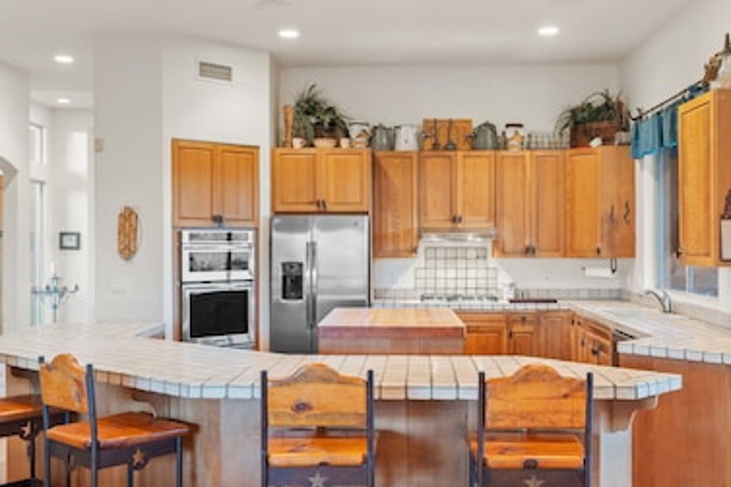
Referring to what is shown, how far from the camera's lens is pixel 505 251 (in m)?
6.90

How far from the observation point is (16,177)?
7673 mm

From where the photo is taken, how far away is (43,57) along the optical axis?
698cm

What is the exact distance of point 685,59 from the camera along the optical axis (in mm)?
5427

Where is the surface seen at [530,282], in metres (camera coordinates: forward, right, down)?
(7.31, 1.63, 0.38)

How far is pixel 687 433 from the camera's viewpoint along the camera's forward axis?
4.00 m

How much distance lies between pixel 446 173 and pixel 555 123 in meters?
1.26

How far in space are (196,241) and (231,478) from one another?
325 centimetres

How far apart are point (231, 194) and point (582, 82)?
3.57m

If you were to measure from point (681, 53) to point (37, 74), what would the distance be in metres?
6.13

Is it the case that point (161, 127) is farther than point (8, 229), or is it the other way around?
point (8, 229)

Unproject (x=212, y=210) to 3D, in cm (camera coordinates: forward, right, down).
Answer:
(637, -130, -28)

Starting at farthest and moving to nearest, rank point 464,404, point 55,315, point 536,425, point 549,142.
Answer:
point 55,315
point 549,142
point 464,404
point 536,425

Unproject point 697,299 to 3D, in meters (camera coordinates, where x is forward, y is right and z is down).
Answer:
(5.34, 2.40, 0.41)

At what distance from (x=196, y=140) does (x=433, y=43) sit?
2.20 meters

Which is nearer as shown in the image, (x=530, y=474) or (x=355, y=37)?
(x=530, y=474)

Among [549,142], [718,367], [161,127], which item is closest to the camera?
[718,367]

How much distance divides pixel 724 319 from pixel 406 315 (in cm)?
213

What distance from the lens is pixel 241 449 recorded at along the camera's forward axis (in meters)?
3.26

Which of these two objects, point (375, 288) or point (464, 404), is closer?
point (464, 404)

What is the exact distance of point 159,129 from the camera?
608 centimetres

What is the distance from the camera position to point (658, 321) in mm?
5154

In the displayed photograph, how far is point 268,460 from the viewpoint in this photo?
2.70 meters
